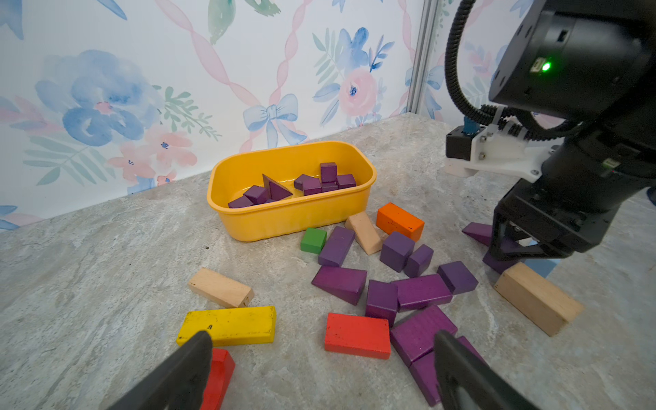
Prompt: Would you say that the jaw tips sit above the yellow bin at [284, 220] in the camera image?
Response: no

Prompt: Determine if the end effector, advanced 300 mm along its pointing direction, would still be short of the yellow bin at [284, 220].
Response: no

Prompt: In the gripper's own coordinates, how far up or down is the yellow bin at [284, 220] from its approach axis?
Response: 68 mm down

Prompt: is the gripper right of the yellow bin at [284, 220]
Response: yes

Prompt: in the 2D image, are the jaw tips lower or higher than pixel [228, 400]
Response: higher

